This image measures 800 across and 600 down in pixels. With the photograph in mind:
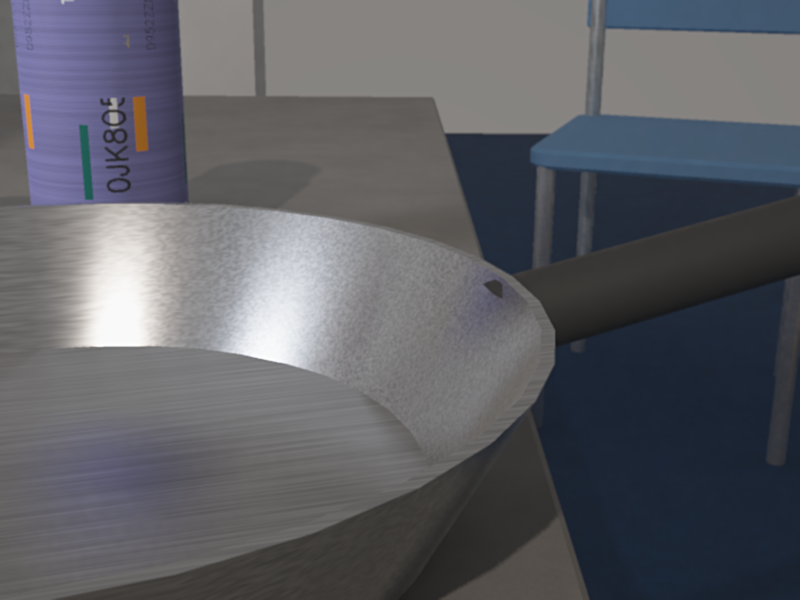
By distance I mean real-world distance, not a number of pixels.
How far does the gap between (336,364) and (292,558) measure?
0.543 feet

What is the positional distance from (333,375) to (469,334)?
0.057 m

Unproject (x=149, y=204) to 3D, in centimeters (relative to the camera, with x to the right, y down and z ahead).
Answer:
(-8.3, -3.2, 36.0)

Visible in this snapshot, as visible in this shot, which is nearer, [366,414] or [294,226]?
[366,414]

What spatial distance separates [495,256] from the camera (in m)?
2.785

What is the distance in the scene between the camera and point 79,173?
40.3 cm

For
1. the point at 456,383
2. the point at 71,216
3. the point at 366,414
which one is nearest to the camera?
the point at 456,383

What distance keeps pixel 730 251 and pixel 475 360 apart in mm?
76

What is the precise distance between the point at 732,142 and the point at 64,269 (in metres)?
1.524

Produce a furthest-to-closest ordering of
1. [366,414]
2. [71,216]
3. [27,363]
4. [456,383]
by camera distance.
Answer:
1. [71,216]
2. [27,363]
3. [366,414]
4. [456,383]

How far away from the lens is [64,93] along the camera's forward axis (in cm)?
39.5

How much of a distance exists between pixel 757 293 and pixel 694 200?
985 mm

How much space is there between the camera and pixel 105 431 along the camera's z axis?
0.942ft

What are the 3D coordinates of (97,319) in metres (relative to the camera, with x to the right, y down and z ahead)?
(-0.098, 0.006, 0.351)

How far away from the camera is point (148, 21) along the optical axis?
39.7 cm

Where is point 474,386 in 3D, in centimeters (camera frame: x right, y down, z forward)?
(1.8, 2.1, 26.7)

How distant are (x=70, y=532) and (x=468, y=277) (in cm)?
12.2

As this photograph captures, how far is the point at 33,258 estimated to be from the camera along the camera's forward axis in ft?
1.152

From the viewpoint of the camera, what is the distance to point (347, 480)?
26.2cm

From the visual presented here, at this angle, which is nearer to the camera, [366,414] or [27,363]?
[366,414]

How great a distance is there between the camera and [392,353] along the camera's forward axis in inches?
12.20

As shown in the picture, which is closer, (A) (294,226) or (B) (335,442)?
(B) (335,442)

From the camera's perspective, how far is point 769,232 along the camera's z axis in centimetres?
29.3
